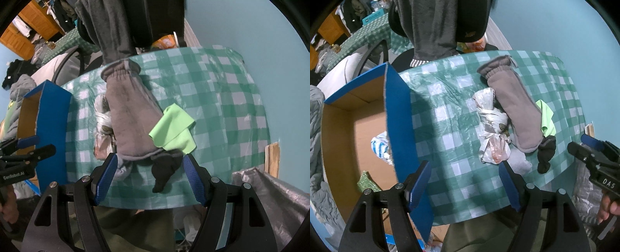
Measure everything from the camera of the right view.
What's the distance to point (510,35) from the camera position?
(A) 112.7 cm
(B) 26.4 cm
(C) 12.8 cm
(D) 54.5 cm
D
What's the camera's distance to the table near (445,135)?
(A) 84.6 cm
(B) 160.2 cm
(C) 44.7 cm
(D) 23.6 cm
D
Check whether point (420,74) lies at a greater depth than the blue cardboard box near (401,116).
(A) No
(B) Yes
B
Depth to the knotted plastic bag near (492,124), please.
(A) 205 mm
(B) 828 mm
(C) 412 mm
A
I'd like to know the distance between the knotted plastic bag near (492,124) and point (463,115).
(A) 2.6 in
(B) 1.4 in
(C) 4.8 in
A
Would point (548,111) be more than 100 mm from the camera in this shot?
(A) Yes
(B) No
A
